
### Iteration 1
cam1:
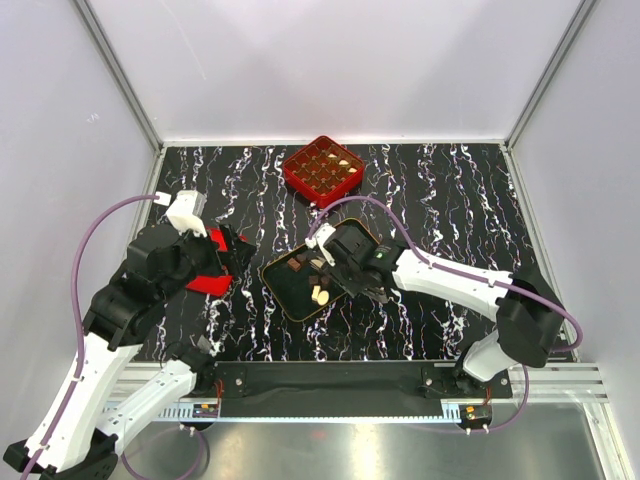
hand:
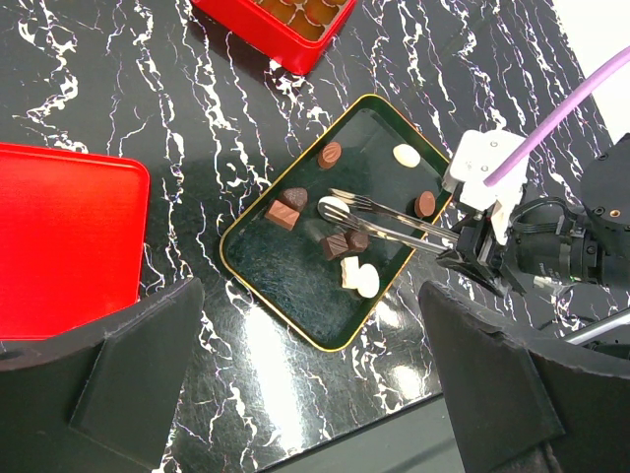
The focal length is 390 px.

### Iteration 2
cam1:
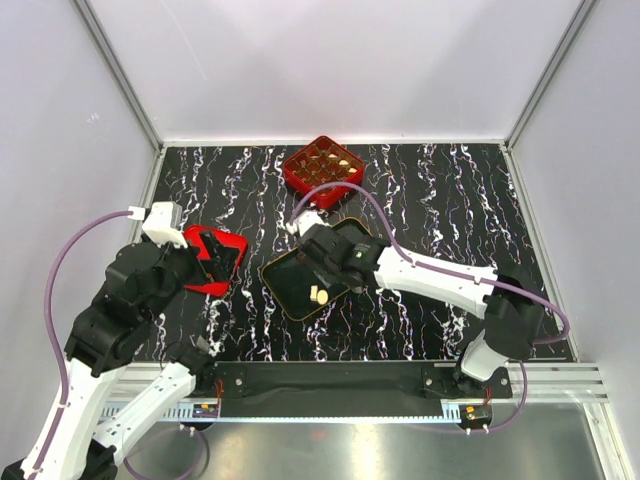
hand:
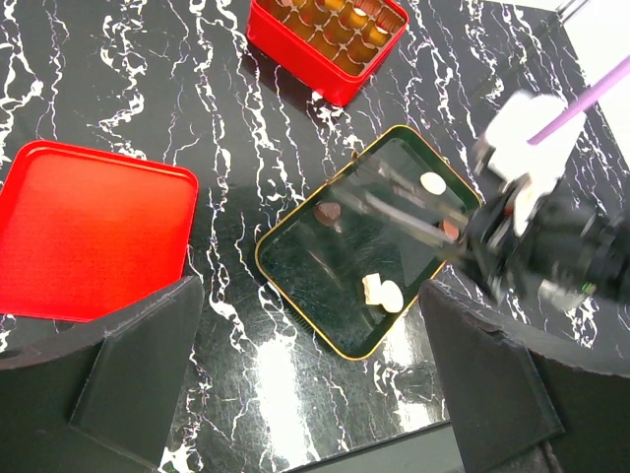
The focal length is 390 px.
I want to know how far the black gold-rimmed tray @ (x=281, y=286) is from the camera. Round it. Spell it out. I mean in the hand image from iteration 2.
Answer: forty-five centimetres
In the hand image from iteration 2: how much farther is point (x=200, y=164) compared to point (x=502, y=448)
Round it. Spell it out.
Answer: thirty-eight centimetres
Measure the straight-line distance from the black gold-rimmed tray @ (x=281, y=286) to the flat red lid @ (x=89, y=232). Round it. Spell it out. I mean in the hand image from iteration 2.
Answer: twenty-one centimetres
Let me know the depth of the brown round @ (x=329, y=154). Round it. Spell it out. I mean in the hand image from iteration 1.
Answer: forty-eight centimetres
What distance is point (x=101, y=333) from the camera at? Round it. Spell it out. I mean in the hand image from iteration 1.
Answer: nine centimetres
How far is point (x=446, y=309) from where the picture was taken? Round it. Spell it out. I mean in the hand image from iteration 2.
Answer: thirteen centimetres
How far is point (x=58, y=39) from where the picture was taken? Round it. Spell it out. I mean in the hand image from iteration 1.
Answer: forty-two centimetres
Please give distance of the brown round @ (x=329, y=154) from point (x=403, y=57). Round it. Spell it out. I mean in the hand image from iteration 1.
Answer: twenty-three centimetres
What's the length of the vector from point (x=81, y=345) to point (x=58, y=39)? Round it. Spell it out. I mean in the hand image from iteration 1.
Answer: forty-nine centimetres
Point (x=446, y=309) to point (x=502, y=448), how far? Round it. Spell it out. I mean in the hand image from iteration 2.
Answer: five centimetres
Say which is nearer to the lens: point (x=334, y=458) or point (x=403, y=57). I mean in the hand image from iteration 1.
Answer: point (x=334, y=458)
